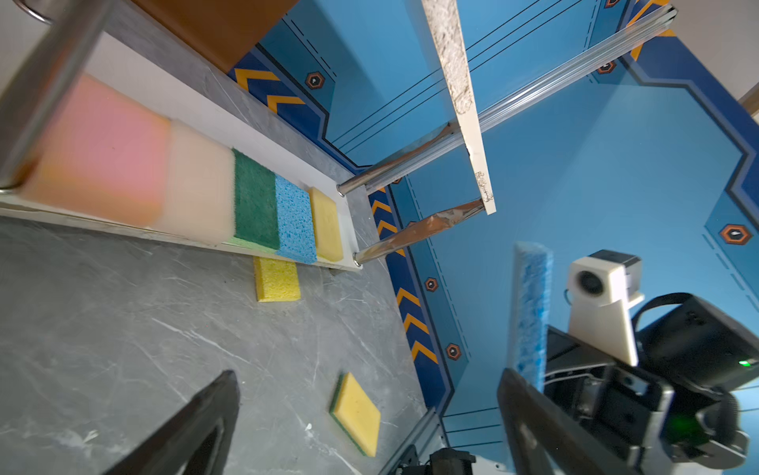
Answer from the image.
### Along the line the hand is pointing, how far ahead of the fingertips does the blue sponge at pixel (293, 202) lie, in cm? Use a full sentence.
The gripper's remaining advance to be level with the blue sponge at pixel (293, 202) is 33.1 centimetres.

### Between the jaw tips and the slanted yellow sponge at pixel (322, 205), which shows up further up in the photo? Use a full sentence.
In the photo, the slanted yellow sponge at pixel (322, 205) appears further up.

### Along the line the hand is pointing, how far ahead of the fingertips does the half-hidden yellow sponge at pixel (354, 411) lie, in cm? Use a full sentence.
The gripper's remaining advance to be level with the half-hidden yellow sponge at pixel (354, 411) is 21.6 centimetres.

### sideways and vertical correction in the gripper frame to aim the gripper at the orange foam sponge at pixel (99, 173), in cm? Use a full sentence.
The in-plane displacement from the gripper axis to the orange foam sponge at pixel (99, 173) amounts to 19.5 centimetres left and 3.7 centimetres up.

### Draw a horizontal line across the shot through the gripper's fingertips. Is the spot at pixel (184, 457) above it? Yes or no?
No.

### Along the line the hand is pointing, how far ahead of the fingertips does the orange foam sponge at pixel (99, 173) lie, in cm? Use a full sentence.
The gripper's remaining advance to be level with the orange foam sponge at pixel (99, 173) is 13.2 centimetres.

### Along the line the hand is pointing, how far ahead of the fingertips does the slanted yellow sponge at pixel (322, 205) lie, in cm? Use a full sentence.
The gripper's remaining advance to be level with the slanted yellow sponge at pixel (322, 205) is 38.9 centimetres.

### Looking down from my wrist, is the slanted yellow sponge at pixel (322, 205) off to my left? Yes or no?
yes

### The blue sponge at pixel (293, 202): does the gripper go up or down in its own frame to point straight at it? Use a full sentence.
In the tool frame, pointing straight at the blue sponge at pixel (293, 202) requires the gripper to move down.

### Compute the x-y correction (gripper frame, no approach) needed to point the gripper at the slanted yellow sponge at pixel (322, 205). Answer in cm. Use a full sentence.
To center the slanted yellow sponge at pixel (322, 205) on the tool axis, the gripper moves 7.9 centimetres left and 8.5 centimetres down.

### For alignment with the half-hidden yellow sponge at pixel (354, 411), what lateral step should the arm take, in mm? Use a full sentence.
To be in line with the half-hidden yellow sponge at pixel (354, 411), the fingertips should slide 23 millimetres left.

